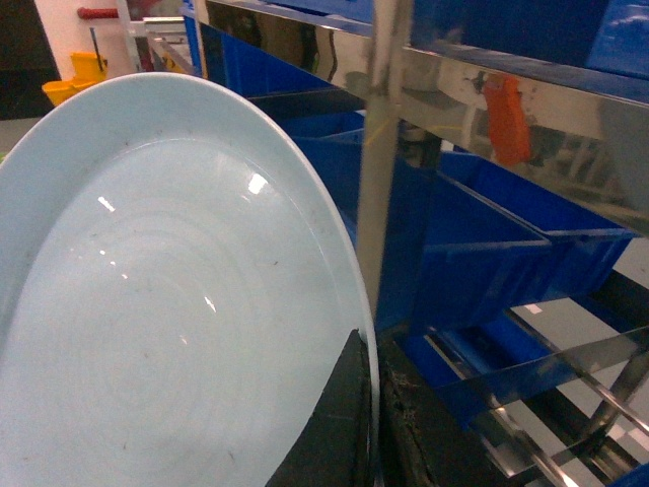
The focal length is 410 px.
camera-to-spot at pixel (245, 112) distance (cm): 11
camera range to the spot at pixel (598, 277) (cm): 89
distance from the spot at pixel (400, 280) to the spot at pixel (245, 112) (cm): 23
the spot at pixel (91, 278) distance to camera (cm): 15
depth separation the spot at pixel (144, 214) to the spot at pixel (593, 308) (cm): 75
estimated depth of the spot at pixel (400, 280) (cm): 32
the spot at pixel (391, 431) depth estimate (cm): 8
